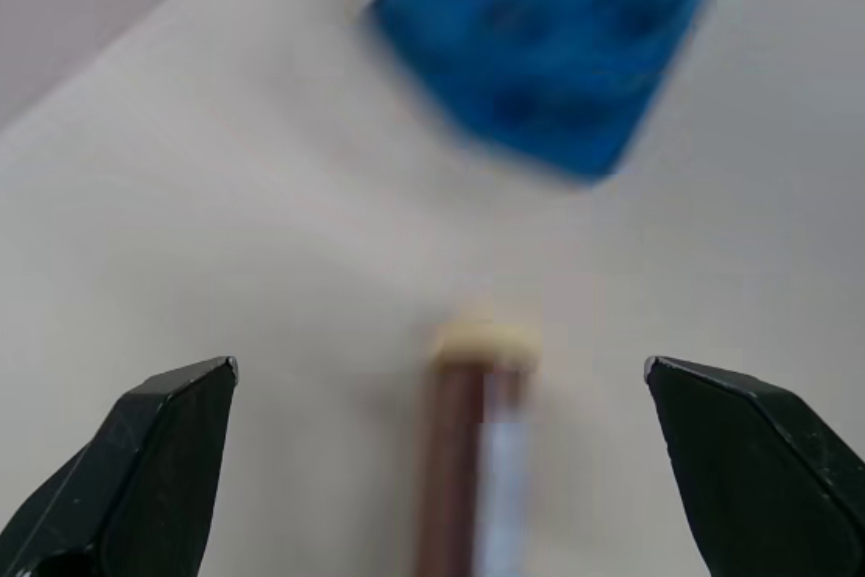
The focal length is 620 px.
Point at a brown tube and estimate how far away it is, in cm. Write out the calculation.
Location: (475, 476)
Edges: (421, 504), (523, 512)
Apparent size = √((523 − 421)² + (512 − 504)²) = 102 px
Actual size ≈ 2.6 cm
Depth = focal length × actual size ÷ apparent size = 620 × 2.6 ÷ 102 = 15.8 cm
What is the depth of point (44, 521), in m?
0.061
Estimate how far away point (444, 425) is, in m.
0.163
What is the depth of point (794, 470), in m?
0.068
